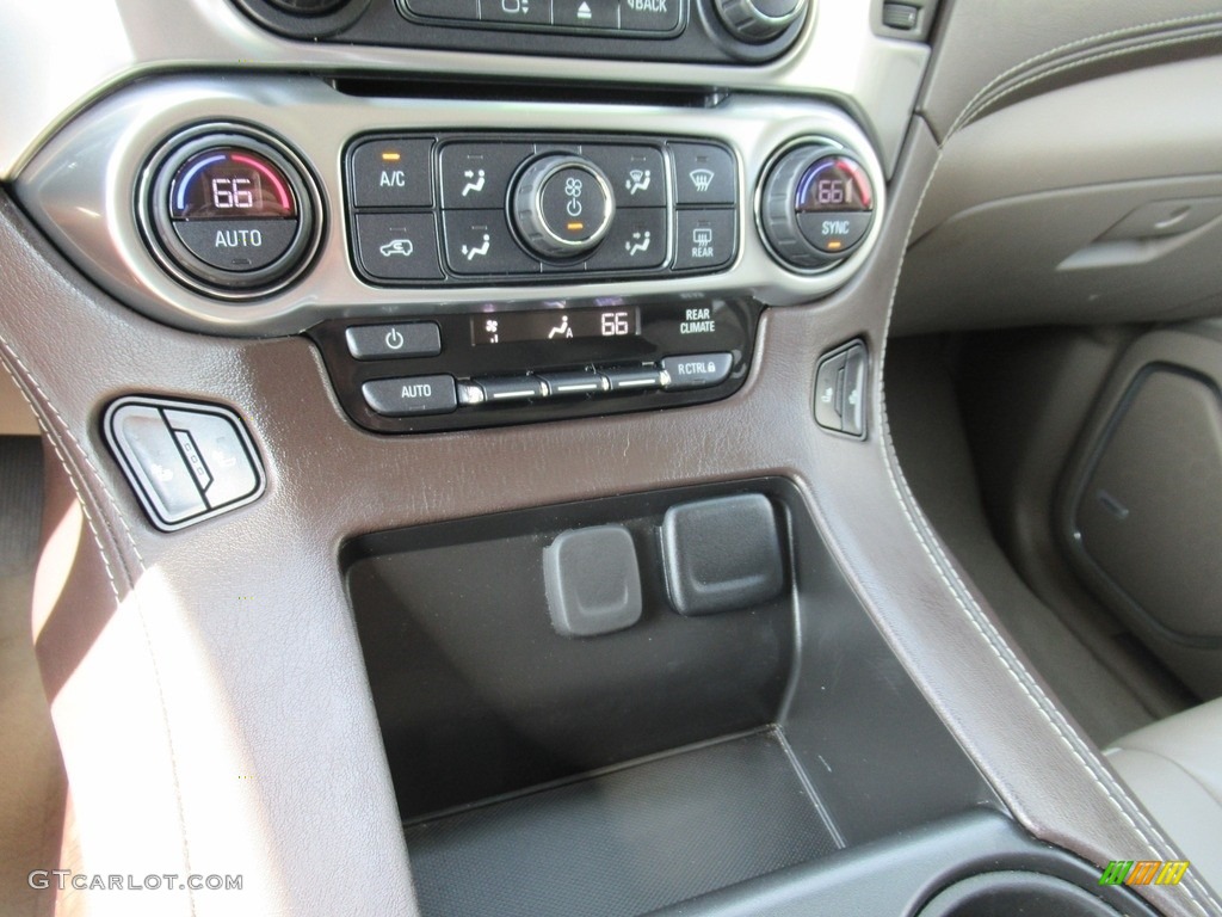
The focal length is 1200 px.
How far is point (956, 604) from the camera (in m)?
0.453
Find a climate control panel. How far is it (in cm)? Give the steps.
Pixel: (537, 363)
Endpoints: (332, 377), (753, 345)
Span in the image = √((753 − 332)² + (377 − 345)²) = 422 px
True span ≈ 14.5 cm
Distance = focal length × true span / span in the image = 1200 × 14.5 / 422 = 41.2 cm
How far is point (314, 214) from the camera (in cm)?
36.3
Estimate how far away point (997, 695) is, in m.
0.427
